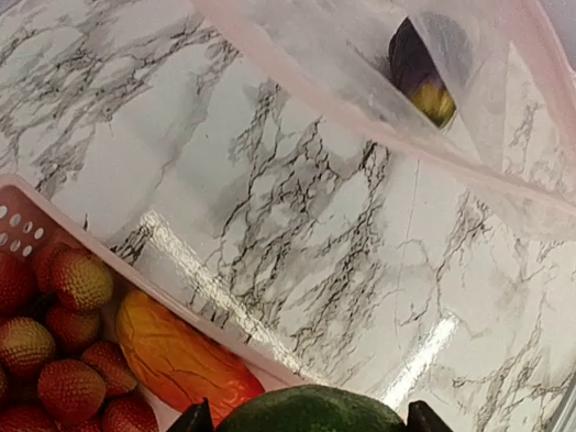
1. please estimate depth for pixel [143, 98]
~11.0 inches.
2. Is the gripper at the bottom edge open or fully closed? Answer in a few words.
Open, with an object between its fingers
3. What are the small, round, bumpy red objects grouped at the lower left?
They look like lychees.
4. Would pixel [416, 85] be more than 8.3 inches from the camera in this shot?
Yes.
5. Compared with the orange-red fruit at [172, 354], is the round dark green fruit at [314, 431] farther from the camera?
No.
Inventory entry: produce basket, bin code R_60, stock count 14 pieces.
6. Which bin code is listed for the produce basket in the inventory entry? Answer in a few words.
R_60
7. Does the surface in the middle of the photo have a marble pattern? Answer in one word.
Yes
